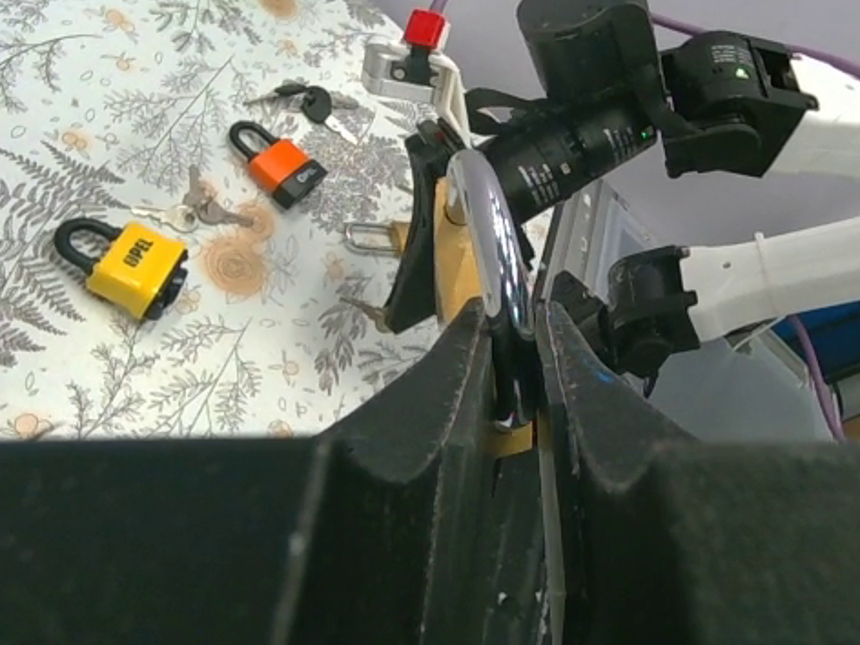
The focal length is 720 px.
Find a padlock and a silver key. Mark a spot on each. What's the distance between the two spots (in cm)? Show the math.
Padlock: at (139, 274), depth: about 39.2 cm
Silver key: at (179, 215), depth: about 45.8 cm
Offset across the image: about 3.5 cm
Depth offset = 45.8 - 39.2 = 6.6 cm
Straight-line distance = sqrt(offset across the image^2 + depth offset^2) = sqrt(3.5^2 + 6.6^2) = 7.5 cm
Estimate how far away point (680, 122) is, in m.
0.41
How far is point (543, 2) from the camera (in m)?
0.39
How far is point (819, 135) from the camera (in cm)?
41.5
